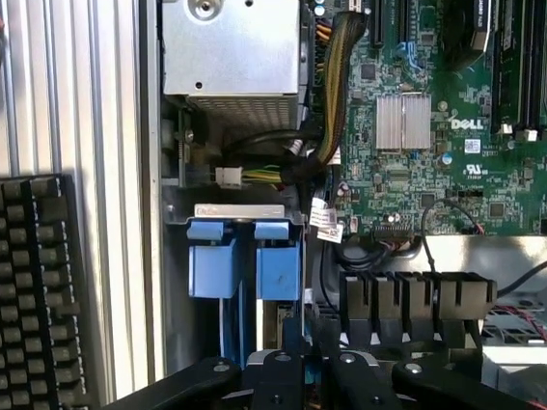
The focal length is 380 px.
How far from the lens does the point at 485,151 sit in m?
0.314

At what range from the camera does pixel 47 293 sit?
32.6 cm

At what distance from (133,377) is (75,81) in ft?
0.941

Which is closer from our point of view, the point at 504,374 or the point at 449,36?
the point at 504,374

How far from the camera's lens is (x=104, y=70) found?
0.350 meters

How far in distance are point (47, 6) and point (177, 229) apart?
0.295m

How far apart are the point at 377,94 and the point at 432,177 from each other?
8.3cm

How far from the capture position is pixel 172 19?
174 millimetres

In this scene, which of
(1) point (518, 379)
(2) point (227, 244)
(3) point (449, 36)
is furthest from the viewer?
(3) point (449, 36)

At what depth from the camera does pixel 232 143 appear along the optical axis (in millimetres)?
264

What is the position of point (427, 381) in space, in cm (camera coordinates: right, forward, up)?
(3.8, 9.1, -4.3)

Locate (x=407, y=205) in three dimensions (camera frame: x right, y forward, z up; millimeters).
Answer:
(114, 320, -1)

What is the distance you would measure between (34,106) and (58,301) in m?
0.181

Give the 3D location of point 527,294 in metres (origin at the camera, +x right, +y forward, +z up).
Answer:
(0.223, 0.325, -0.079)

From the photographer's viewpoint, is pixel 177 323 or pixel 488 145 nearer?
pixel 177 323

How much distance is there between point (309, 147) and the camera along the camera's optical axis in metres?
0.324

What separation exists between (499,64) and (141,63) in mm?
307

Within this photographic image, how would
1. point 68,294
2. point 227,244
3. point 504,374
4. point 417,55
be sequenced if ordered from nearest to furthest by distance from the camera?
point 227,244
point 504,374
point 417,55
point 68,294

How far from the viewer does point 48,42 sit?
35.1 cm

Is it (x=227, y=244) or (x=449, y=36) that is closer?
(x=227, y=244)

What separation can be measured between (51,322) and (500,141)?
418mm

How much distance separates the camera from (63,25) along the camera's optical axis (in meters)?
0.349

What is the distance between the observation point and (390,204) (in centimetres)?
32.0
